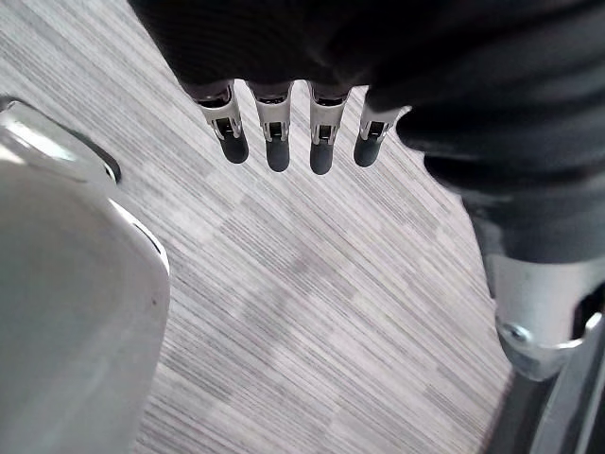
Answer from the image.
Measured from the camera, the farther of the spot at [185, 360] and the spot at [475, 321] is the spot at [475, 321].
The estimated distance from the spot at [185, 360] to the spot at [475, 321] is 742mm.
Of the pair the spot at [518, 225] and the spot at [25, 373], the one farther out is the spot at [25, 373].
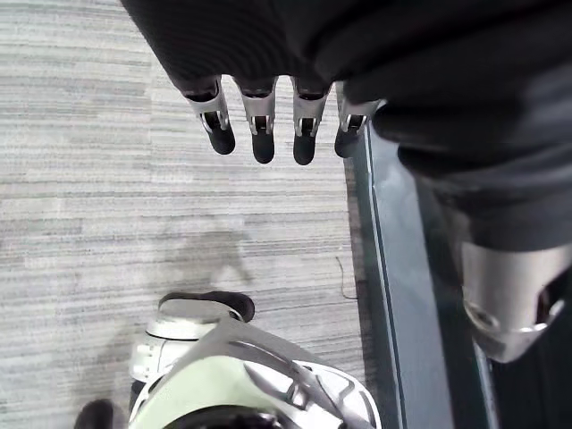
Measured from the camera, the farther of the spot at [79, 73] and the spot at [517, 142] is the spot at [79, 73].
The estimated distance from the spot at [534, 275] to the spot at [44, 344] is 699mm.
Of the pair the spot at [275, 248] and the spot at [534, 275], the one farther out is the spot at [275, 248].
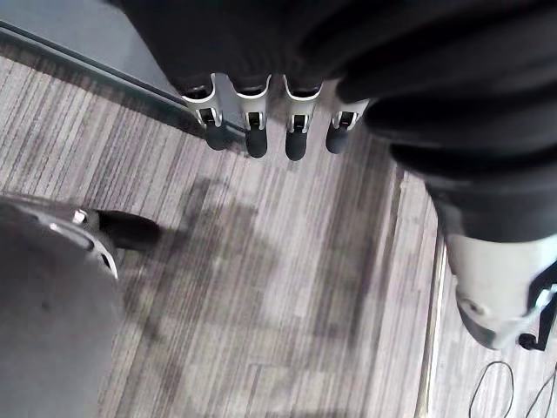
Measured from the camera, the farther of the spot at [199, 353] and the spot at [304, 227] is the spot at [304, 227].
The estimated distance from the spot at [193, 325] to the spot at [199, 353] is 61mm.
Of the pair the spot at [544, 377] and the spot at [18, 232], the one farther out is the spot at [544, 377].
